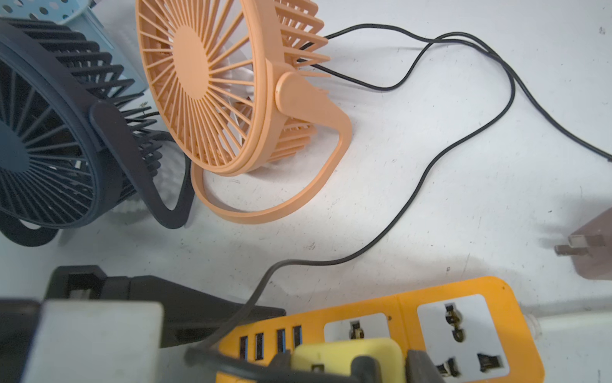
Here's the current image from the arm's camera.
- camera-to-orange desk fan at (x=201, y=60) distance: 6 inches
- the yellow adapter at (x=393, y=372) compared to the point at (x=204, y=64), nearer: The yellow adapter at (x=393, y=372)
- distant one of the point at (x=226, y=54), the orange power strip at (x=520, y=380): The point at (x=226, y=54)
